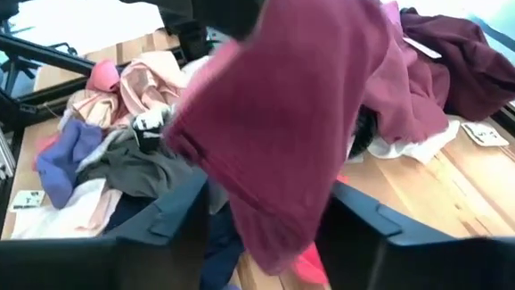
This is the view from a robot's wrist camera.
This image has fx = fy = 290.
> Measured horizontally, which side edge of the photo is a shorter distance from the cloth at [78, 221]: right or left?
Left
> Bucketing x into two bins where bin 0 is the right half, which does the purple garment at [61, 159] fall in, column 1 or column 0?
Column 1
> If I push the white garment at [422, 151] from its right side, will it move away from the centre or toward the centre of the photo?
Toward the centre
